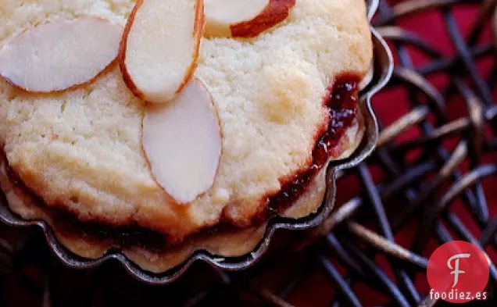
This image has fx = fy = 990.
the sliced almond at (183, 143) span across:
1.2 centimeters
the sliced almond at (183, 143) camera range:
15.0 centimeters
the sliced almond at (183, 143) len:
1.9 centimeters
